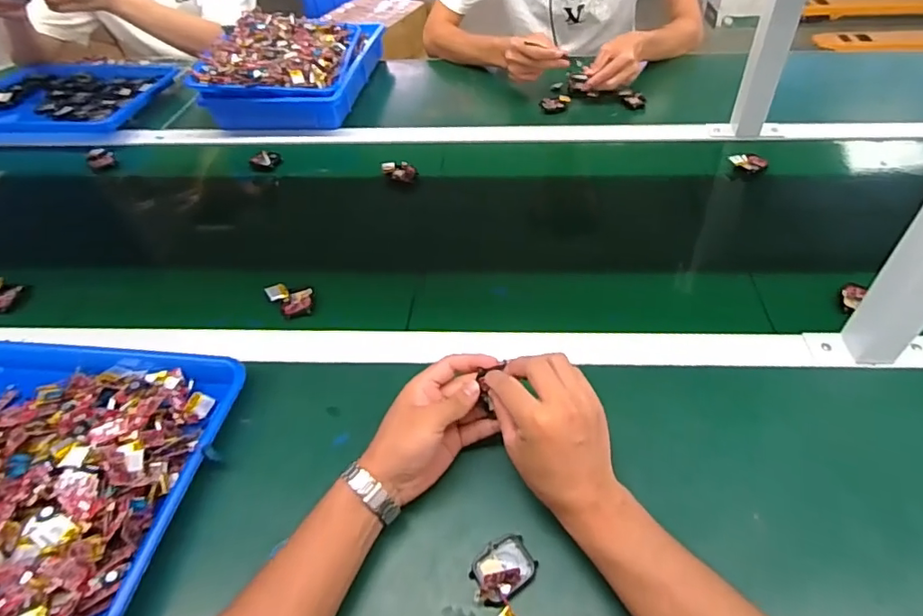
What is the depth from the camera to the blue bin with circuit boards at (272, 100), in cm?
99.2
